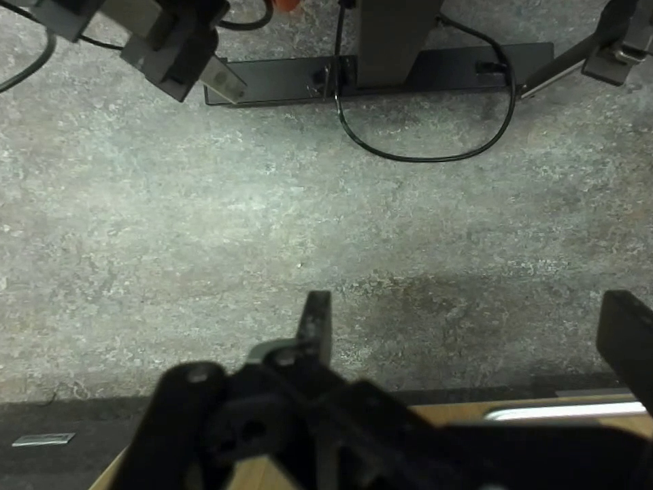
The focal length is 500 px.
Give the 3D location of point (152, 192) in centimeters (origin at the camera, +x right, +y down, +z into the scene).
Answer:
(-34.7, -10.5, 103.3)

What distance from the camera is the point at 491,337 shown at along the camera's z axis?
3.111ft

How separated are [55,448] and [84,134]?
0.58 meters

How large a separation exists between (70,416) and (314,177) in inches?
26.51

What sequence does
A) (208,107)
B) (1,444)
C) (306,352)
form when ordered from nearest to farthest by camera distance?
(306,352) < (1,444) < (208,107)

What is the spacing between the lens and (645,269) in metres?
0.90

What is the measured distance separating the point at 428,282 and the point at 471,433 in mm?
884

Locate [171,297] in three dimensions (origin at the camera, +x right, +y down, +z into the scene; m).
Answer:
(-0.318, 0.107, 1.056)

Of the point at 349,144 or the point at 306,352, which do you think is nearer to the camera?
the point at 306,352

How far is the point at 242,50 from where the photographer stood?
95.8cm

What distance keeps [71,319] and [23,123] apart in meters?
0.41

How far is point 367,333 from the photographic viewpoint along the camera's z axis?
0.99 metres

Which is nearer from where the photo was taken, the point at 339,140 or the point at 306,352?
the point at 306,352

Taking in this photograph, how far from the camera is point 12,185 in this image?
3.465 feet

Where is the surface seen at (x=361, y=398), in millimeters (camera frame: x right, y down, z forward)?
(7, 29, 94)

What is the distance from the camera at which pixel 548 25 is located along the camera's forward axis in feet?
2.90

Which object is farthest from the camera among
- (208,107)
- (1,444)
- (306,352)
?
(208,107)

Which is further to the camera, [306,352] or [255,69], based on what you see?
[255,69]

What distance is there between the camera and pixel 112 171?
40.79 inches

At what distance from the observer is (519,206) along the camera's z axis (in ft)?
3.00

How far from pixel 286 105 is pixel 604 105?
59.1cm

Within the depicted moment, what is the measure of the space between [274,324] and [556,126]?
668mm

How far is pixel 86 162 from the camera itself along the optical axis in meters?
1.04
